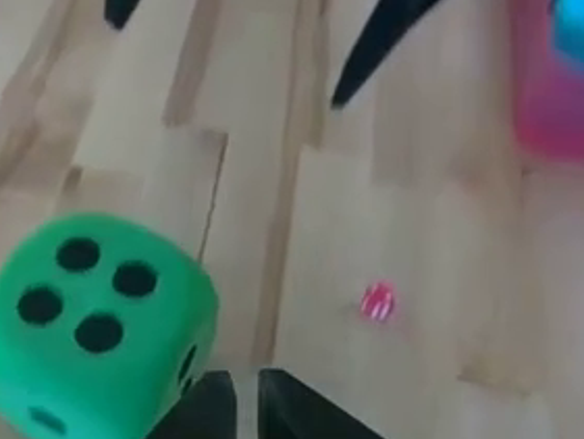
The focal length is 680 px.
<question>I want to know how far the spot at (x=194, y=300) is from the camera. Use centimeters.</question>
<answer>around 25.2 centimeters</answer>
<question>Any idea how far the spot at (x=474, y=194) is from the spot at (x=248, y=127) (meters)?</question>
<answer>around 0.139 meters</answer>
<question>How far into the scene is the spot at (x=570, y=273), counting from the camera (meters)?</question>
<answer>around 0.386 meters</answer>
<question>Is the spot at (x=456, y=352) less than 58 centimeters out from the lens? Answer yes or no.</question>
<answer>yes</answer>
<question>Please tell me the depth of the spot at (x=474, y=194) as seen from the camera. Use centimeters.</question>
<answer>around 41.4 centimeters</answer>
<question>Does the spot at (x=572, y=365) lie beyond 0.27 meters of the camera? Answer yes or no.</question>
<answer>yes</answer>
